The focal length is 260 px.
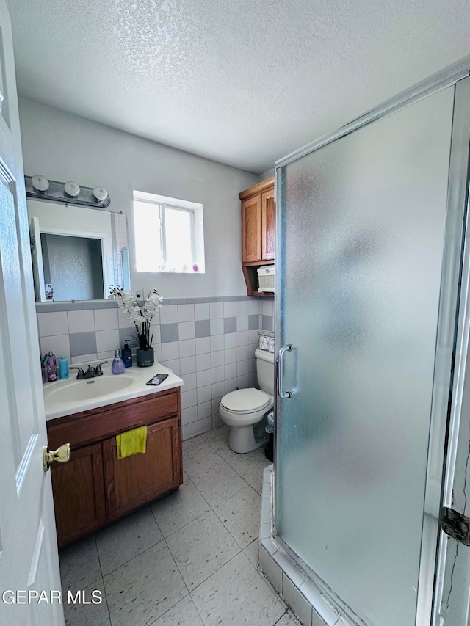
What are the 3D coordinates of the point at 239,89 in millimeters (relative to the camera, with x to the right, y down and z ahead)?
(21, -1174, 1343)

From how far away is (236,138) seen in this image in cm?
181

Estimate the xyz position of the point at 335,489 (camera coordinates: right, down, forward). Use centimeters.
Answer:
(38, 67, 97)

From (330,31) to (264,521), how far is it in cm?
226

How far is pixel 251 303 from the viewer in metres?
2.54

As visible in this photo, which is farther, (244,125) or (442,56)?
(244,125)

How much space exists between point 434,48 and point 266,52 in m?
0.74

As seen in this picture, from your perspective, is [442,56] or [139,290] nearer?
[442,56]

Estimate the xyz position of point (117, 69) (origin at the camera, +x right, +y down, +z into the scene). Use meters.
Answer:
(-0.56, -1.15, 1.21)

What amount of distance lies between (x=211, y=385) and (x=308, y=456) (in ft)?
4.43

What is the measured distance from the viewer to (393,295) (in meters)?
0.77

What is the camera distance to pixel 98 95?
138 centimetres

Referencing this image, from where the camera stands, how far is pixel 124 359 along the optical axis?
176 centimetres

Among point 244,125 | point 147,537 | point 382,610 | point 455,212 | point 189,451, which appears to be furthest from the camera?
point 189,451

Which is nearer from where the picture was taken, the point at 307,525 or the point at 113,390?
the point at 307,525

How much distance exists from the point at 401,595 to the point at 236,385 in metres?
1.77

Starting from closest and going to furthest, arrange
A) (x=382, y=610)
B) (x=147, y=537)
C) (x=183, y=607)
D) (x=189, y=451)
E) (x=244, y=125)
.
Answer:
1. (x=382, y=610)
2. (x=183, y=607)
3. (x=147, y=537)
4. (x=244, y=125)
5. (x=189, y=451)

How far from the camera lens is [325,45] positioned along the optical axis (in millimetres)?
1112

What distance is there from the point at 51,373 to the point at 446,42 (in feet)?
8.29

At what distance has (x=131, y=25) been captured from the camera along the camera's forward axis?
3.33 ft

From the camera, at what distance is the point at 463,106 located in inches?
23.5

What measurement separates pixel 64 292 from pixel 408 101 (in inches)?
72.3

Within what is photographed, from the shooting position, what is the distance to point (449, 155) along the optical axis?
24.7 inches
